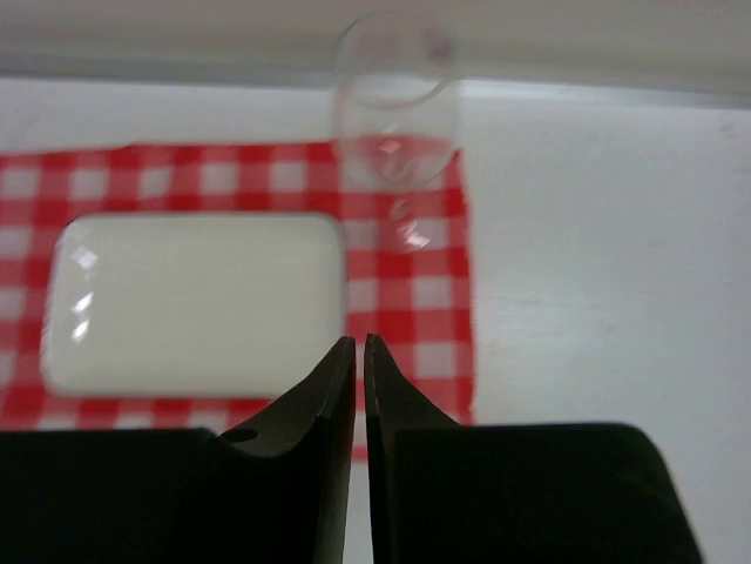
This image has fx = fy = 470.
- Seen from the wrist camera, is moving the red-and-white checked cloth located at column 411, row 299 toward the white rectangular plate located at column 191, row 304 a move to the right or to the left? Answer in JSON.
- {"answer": "left"}
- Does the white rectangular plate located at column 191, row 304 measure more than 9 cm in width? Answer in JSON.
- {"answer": true}
